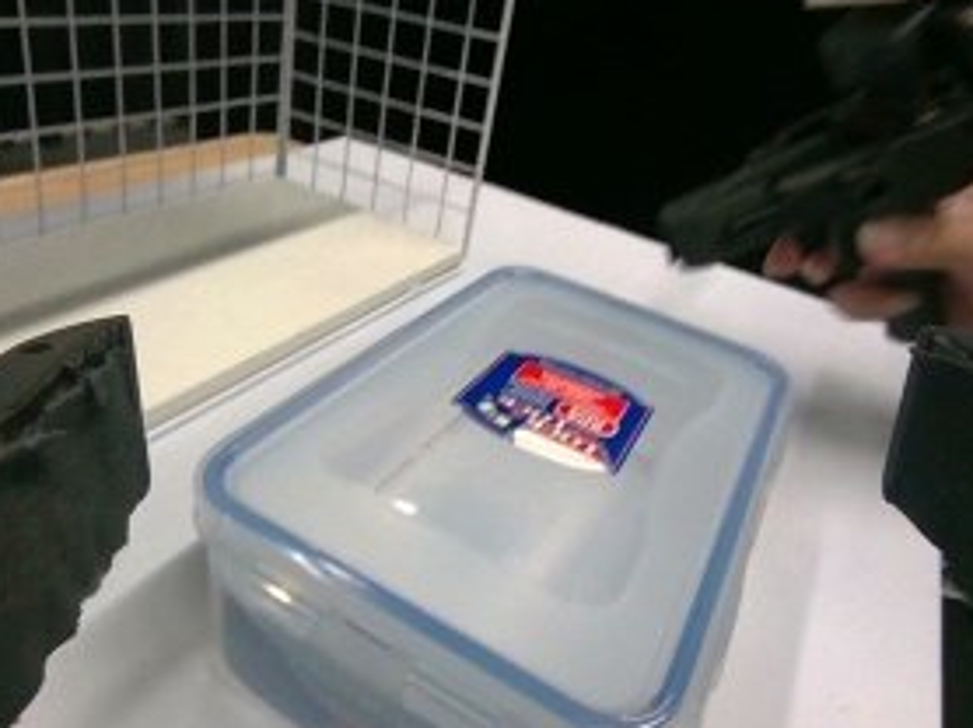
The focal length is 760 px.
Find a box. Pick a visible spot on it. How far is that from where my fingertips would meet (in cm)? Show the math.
Where the fingertips would meet: pixel (509, 373), depth ≈ 11.4 cm
Box: pixel (498, 484), depth ≈ 19.7 cm
Forward = object depth - fingertip depth = 19.7 - 11.4 = 8.3 cm
Right of the fingertips ≈ 0.4 cm
Down from the fingertips ≈ 3.5 cm
Straight-line distance = √(forward² + right² + down²) = √(8.3² + 0.4² + 3.5²) = 9.0 cm
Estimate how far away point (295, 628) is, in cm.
17.8
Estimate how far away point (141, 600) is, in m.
0.23
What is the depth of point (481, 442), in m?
0.21
